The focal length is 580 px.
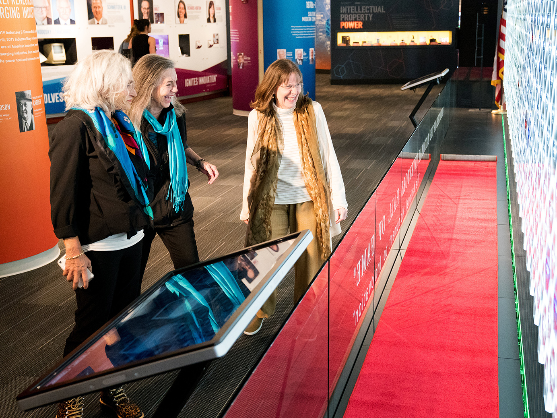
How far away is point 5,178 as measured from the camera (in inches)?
163

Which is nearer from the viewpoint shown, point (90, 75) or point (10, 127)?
point (90, 75)

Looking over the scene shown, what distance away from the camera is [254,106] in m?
3.03

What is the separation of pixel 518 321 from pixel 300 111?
5.12ft

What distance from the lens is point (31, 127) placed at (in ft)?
14.0

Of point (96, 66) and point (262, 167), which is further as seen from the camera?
point (262, 167)

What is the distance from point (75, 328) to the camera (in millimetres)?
2409

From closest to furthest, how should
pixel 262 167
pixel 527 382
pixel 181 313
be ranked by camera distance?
1. pixel 181 313
2. pixel 527 382
3. pixel 262 167

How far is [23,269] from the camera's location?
171 inches

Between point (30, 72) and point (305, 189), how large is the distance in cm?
238

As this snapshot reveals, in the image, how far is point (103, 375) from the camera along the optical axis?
3.66ft

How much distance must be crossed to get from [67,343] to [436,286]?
258cm

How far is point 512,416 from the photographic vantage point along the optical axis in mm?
2506

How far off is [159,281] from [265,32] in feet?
33.2

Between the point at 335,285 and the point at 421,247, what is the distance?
2.67 meters

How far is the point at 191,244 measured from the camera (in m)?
2.82

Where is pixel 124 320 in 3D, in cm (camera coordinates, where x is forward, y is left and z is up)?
(146, 39, -28)

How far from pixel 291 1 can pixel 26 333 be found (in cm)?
889

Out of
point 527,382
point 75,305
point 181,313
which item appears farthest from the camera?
point 75,305

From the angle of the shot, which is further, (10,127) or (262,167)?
(10,127)

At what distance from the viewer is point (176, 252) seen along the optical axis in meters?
2.82

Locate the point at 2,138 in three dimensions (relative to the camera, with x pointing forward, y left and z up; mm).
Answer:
(4070, 1941, 493)

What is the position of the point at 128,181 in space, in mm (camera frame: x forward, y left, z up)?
(2285, 592, 107)
